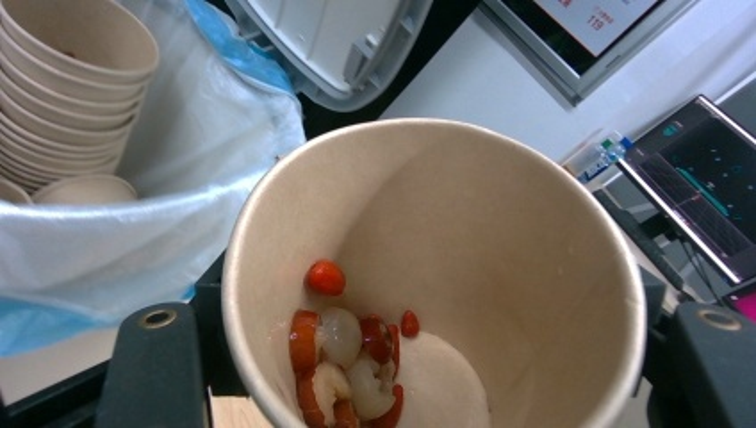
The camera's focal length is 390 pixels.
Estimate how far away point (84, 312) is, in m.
0.176
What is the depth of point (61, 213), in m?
0.126
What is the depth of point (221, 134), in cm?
27.8
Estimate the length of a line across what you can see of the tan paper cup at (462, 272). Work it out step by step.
True span: about 7.3 cm
Edges: (223, 271), (637, 274)
Span in the image = sqrt((637 - 223)^2 + (274 - 271)^2) = 414 px
